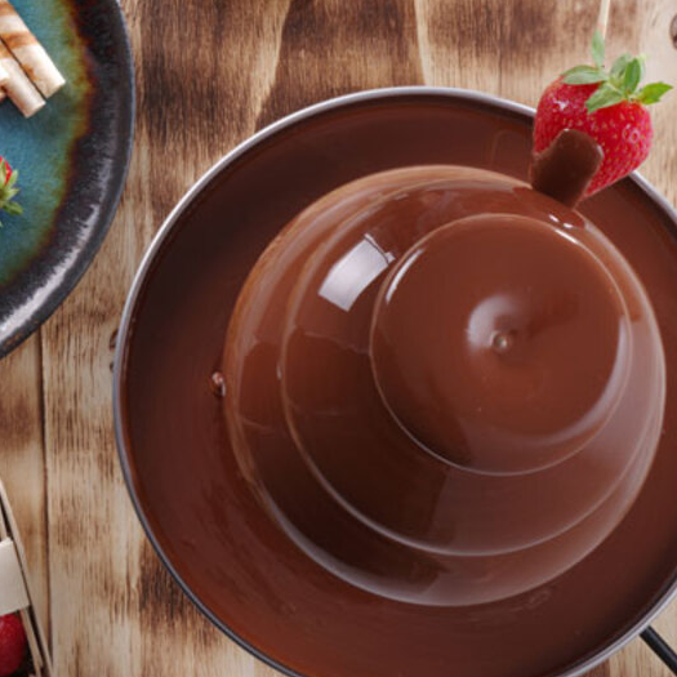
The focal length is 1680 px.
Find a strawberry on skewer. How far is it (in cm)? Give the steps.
Pixel: (601, 112)
Edge pixels: (595, 34), (618, 178)
Size in pixels = sqrt((618 - 595)^2 + (178 - 34)^2) = 146 px
True size: about 4.7 cm
Distance = focal length * true size / size in pixels = 1680 * 4.7 / 146 = 54.1 cm
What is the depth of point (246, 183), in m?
0.623
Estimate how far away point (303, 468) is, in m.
0.518
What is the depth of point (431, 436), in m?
0.468
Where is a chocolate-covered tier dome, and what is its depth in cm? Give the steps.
Pixel: (442, 386)
Edge pixels: (264, 250), (624, 513)
Size in pixels = sqrt((624 - 264)^2 + (513 - 250)^2) = 446 px
True size: about 13.0 cm
Distance = focal length * true size / size in pixels = 1680 * 13.0 / 446 = 49.0 cm
